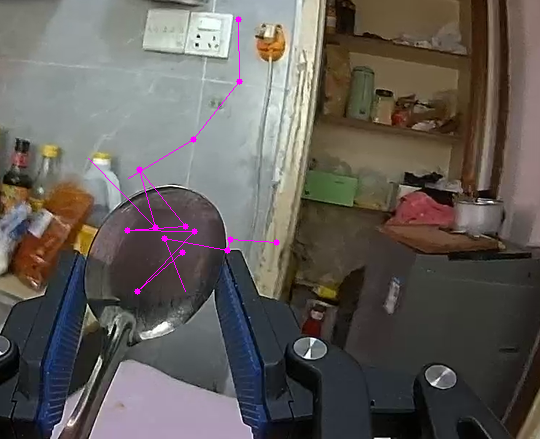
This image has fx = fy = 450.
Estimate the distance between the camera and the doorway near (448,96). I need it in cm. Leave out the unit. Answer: 203.4
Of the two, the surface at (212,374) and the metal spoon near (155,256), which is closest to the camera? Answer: metal spoon near (155,256)
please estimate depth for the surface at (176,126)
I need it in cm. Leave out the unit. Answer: 80.9
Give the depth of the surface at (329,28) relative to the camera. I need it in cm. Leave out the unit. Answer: 196.9
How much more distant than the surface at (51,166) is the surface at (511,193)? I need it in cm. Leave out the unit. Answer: 81.5
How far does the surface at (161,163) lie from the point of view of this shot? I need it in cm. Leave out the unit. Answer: 81.9
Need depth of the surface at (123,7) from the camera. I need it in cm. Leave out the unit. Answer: 79.1
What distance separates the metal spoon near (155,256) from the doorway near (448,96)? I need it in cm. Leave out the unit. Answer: 220.8
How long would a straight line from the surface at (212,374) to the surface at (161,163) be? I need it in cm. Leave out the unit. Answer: 43.2
